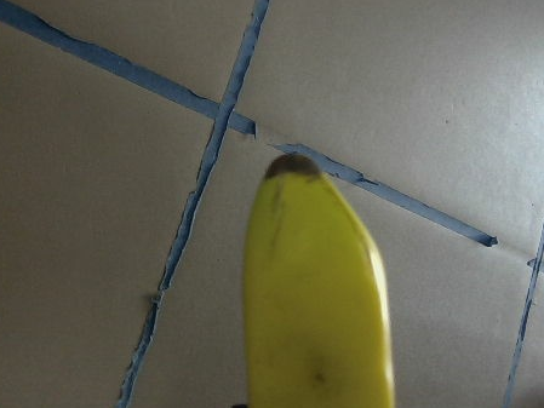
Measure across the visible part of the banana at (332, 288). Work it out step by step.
Physical size ≈ 3.2 cm
Endpoints: (244, 294), (386, 286)
Size in the image = √((386 - 244)² + (294 - 286)²) = 142 px
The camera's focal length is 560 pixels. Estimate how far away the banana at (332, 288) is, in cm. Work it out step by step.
Depth = focal length × physical size / size in the image = 560 × 3.2 / 142 = 12.6 cm
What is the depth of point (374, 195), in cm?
41.1
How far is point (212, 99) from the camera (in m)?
0.325
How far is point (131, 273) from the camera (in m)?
0.299
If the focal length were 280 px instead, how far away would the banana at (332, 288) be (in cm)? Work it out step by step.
Depth = focal length × physical size / size in the image = 280 × 3.2 / 142 = 6.3 cm
